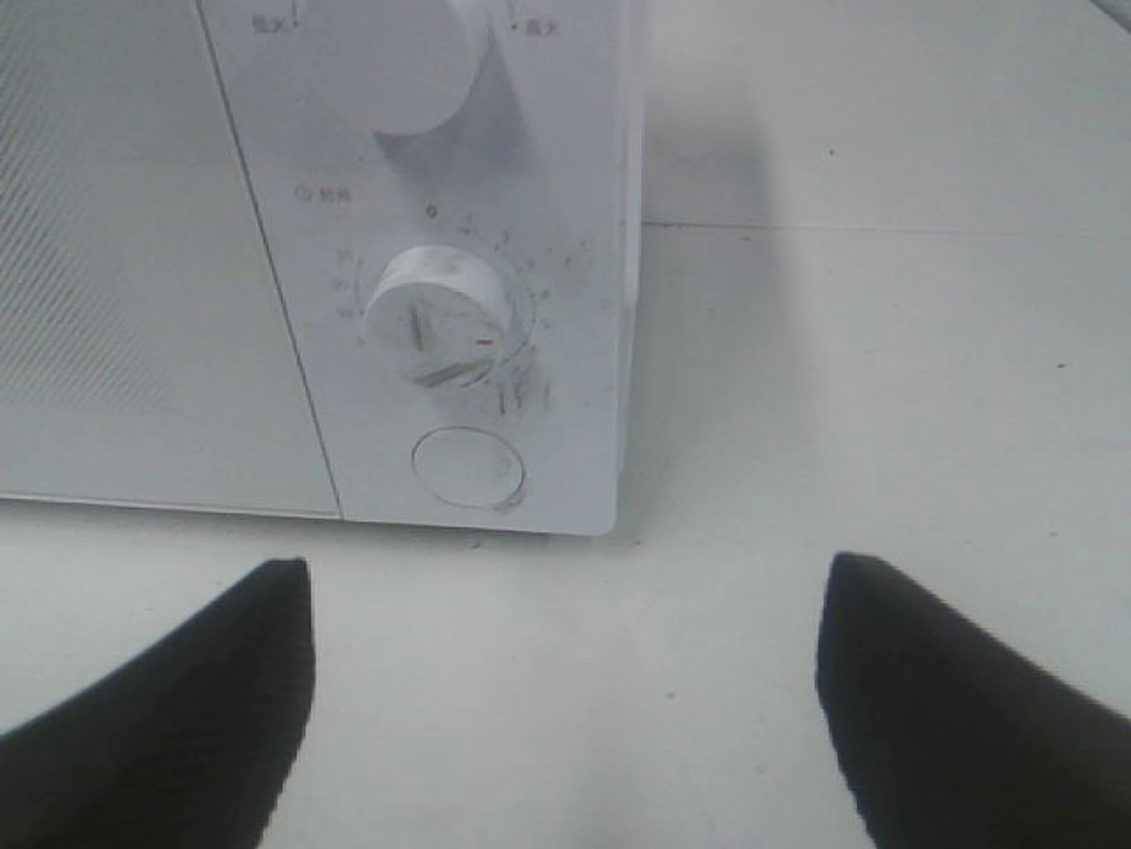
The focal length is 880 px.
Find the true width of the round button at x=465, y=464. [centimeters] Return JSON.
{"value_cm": 3.5}
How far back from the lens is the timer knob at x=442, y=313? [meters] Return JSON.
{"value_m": 0.221}
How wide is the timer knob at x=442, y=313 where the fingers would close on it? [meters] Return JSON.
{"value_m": 0.037}
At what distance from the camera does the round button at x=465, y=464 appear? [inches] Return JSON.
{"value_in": 10.9}
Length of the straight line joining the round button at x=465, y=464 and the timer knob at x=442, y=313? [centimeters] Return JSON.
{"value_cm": 7.1}
